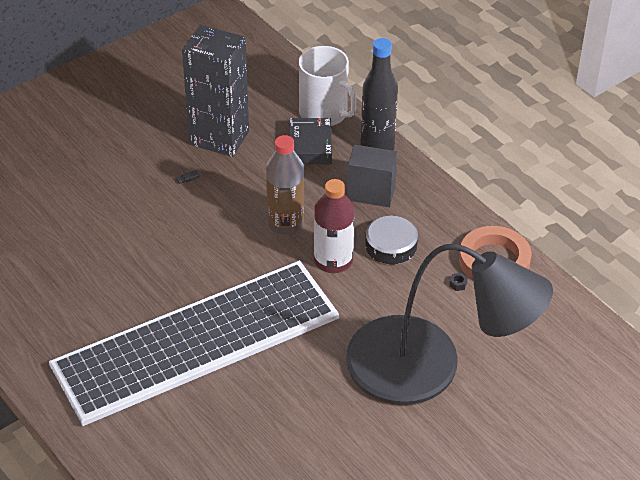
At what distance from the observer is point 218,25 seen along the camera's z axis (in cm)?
283.7

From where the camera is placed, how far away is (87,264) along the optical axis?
2.413m

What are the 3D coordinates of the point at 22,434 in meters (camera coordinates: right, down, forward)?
(-0.657, 0.430, 3.281)

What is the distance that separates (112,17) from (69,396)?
0.850m

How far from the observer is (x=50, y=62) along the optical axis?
8.960ft

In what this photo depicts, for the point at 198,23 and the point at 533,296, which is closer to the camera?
the point at 533,296

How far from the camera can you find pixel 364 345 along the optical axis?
2277 millimetres

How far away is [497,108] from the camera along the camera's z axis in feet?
13.229

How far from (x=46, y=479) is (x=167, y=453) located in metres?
1.123

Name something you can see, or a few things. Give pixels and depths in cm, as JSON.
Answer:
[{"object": "box", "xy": [216, 90], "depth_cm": 248.7}, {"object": "mug", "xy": [325, 85], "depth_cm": 257.2}]

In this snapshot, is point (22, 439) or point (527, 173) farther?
point (527, 173)

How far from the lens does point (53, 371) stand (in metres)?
2.254

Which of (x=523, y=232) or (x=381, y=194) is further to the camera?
(x=523, y=232)

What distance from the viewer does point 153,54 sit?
2.777 m

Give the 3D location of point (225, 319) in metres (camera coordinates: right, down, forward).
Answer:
(-0.147, 0.124, 2.312)

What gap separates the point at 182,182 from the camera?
2540mm

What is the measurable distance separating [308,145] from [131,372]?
55.6 centimetres

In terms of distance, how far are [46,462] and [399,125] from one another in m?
1.358
